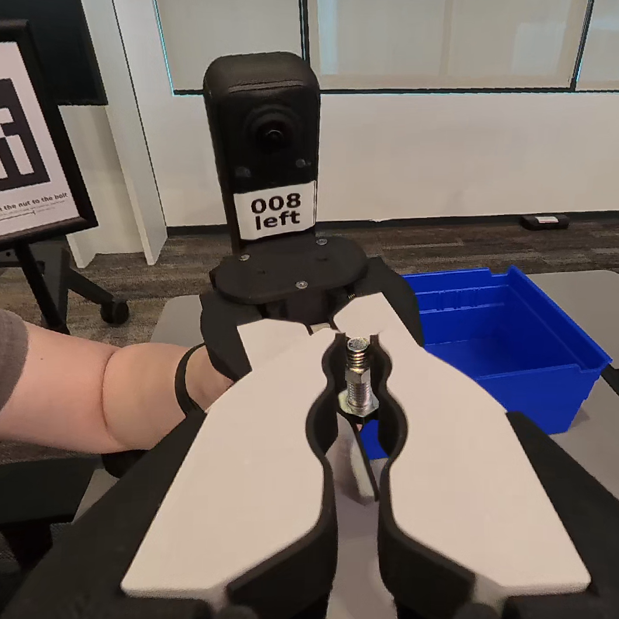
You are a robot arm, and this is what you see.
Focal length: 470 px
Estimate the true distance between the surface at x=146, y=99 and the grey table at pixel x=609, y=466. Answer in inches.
roughly 111.1 in

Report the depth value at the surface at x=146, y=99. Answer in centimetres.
roughly 271.3 cm

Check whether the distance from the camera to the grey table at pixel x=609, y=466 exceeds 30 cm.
yes

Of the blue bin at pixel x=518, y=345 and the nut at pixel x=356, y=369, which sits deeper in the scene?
the blue bin

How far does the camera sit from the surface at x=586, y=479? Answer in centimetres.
roughly 7.3 cm

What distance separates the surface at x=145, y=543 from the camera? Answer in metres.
roughly 0.070 m

